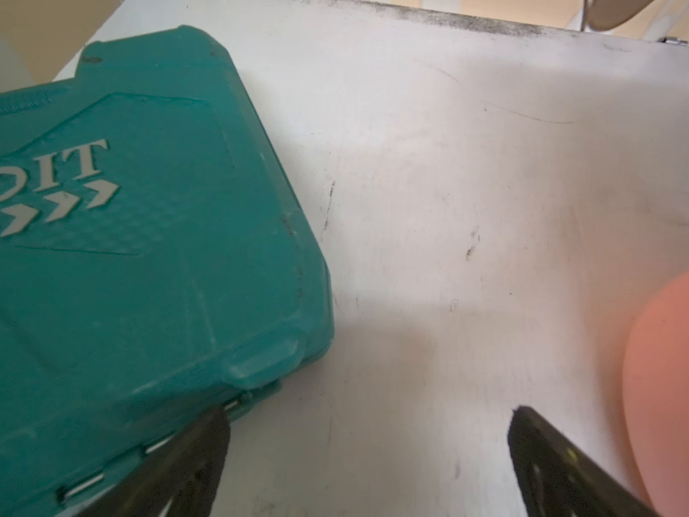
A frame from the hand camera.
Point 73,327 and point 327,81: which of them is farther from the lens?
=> point 327,81
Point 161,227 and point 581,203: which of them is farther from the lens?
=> point 581,203
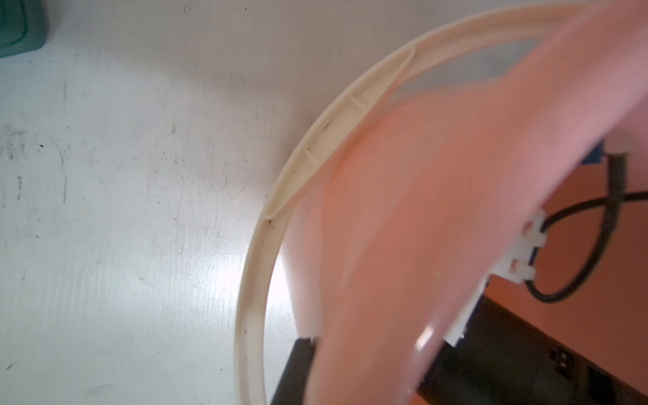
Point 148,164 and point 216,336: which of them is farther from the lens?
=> point 216,336
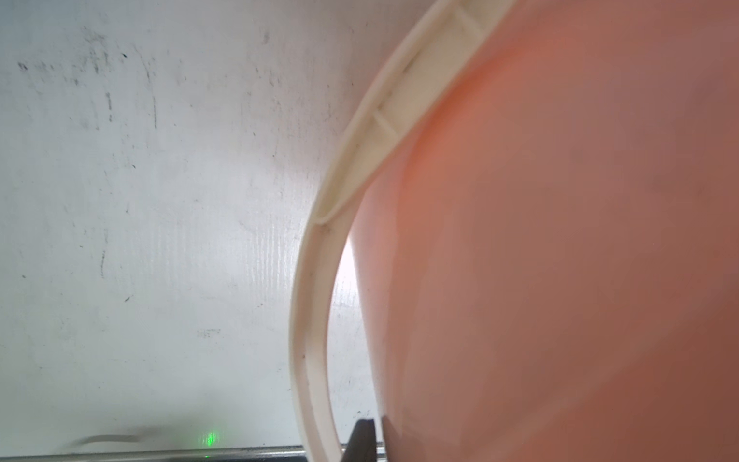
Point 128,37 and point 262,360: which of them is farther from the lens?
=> point 262,360
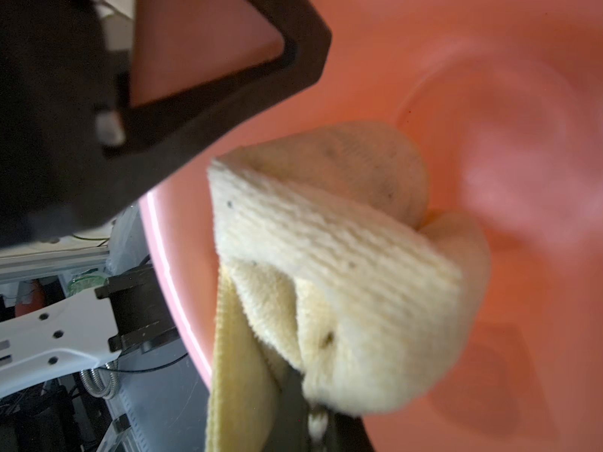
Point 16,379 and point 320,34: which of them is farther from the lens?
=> point 16,379
